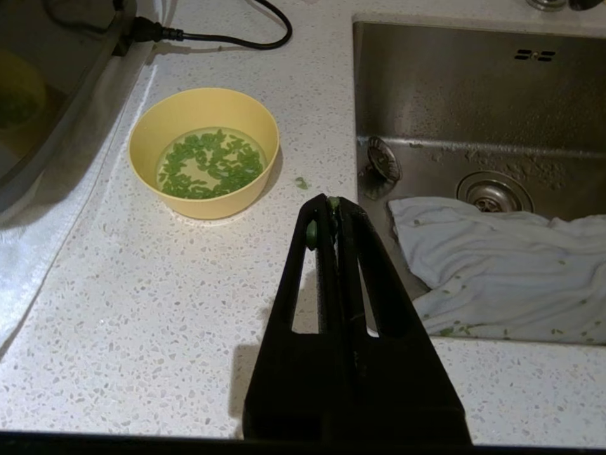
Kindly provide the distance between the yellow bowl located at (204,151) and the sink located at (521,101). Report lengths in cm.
41.7 cm

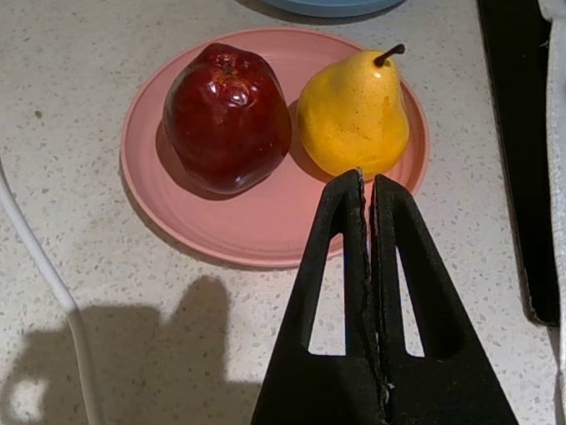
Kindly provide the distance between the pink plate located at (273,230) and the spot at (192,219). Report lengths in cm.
5.0 cm

